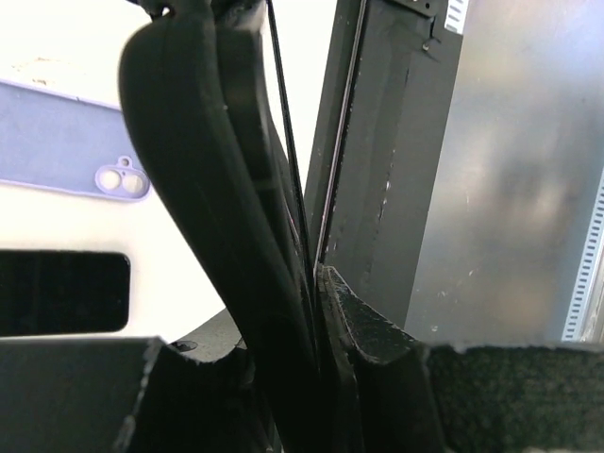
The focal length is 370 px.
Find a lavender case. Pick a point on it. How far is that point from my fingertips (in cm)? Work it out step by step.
Where the fingertips would meet: pixel (302, 275), depth ≈ 14.9 cm
Lavender case: pixel (63, 143), depth ≈ 28.9 cm
Forward = object depth − fingertip depth = 28.9 − 14.9 = 14.0 cm
Right of the fingertips ≈ -18.9 cm
Down from the fingertips ≈ -8.6 cm
Straight-line distance = √(forward² + right² + down²) = √(14.0² + (-18.9)² + (-8.6)²) = 25.0 cm
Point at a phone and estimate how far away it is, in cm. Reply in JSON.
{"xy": [55, 292], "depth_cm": 29.7}
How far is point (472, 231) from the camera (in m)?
0.48
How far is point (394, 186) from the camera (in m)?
0.42
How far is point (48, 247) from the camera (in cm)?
29.7
